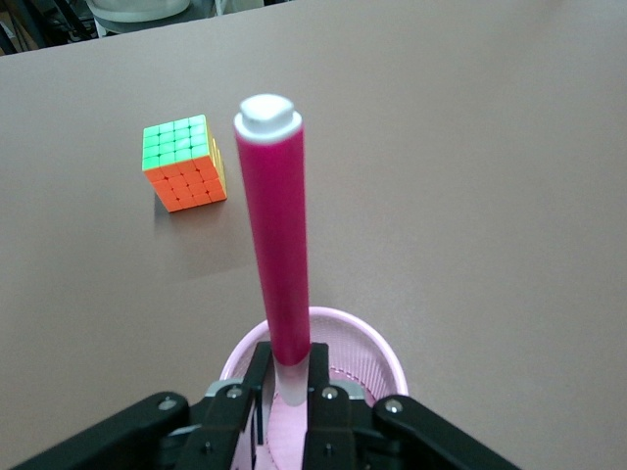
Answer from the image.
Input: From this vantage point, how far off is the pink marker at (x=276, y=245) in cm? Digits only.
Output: 9.5
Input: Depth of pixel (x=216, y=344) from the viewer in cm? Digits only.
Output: 29.8
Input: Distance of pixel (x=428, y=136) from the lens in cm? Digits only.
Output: 40.8
